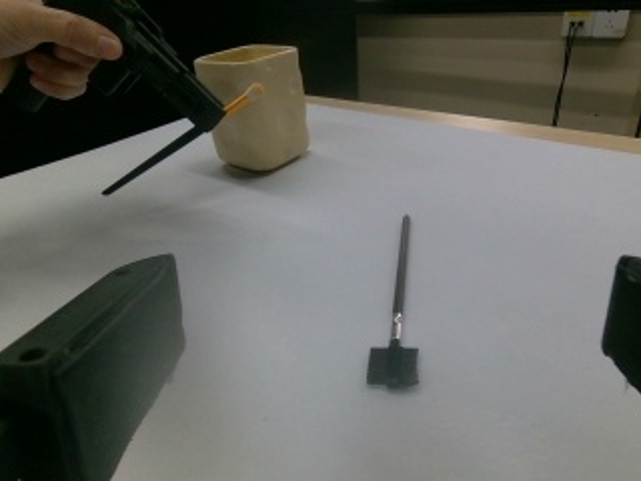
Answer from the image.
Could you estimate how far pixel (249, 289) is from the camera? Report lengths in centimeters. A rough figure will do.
29 cm

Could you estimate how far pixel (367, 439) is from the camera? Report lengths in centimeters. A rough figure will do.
19 cm

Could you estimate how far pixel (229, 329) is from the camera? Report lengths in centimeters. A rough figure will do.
26 cm

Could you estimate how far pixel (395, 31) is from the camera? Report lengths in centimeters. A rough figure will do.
159 cm

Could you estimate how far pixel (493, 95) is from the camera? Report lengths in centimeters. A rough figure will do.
148 cm

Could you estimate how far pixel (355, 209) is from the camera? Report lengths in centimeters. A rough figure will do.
36 cm

